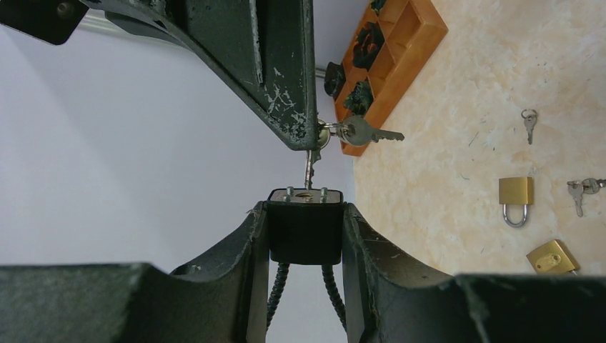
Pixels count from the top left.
Work out which of the brass padlock at pixel column 516, row 187 and the silver key at pixel column 359, row 132 is closer to the camera. Use a full sentence.
Answer:
Of the brass padlock at pixel column 516, row 187 and the silver key at pixel column 359, row 132, the shallower in depth is the silver key.
Now find how far the brass padlock at pixel column 516, row 187 is from the silver key at pixel column 359, row 132. Use a full sentence.
Answer:
The distance from the silver key at pixel column 359, row 132 to the brass padlock at pixel column 516, row 187 is 30.0 cm.
Roughly how long would you say the brass padlock at pixel column 516, row 187 is? Use a full sentence.
Answer:
Physically, the brass padlock at pixel column 516, row 187 is about 5.8 cm in length.
